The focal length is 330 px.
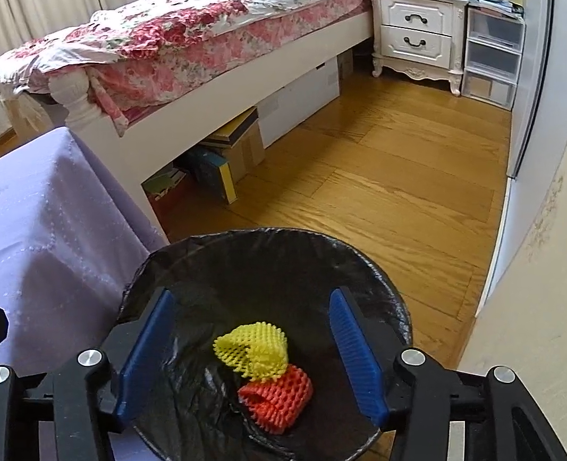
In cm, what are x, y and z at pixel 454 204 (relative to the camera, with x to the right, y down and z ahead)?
(57.5, -7.8, 99.1)

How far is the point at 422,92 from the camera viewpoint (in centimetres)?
155.8

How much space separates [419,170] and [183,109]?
84.2 cm

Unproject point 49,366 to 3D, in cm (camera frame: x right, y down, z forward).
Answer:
(-16.0, 9.9, 17.2)

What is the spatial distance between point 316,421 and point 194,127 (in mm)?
858

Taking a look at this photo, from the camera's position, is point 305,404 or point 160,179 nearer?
point 305,404

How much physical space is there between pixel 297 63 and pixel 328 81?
0.32 m

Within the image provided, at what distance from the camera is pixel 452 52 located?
1.36 m

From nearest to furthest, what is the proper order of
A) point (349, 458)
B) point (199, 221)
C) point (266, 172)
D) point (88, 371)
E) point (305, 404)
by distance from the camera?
point (88, 371)
point (349, 458)
point (305, 404)
point (199, 221)
point (266, 172)

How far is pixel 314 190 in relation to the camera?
110.8 centimetres

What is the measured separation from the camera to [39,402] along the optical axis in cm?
5.5

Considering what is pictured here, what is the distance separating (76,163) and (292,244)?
0.911 feet

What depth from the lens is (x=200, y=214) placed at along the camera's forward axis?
3.526 ft

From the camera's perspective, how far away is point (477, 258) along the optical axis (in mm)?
837

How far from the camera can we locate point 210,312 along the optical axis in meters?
0.35

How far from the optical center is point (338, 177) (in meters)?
1.15

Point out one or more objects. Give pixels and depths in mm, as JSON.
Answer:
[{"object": "black-lined bin", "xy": [390, 295], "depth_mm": 286}]
